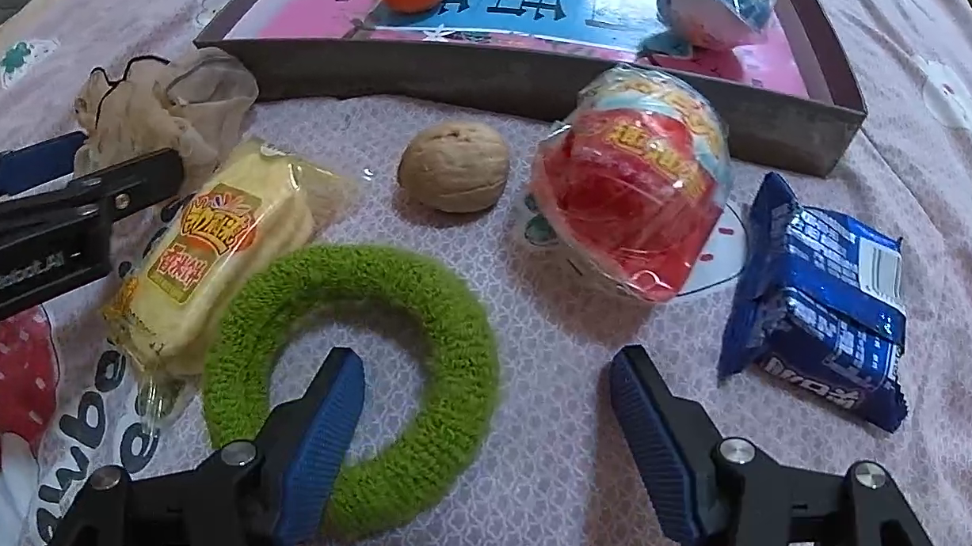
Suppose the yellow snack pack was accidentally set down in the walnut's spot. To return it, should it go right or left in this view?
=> Left
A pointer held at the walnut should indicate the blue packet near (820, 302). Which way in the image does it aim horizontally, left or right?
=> Right
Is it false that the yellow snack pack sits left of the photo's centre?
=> No
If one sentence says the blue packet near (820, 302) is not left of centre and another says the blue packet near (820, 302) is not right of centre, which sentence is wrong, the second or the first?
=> The second
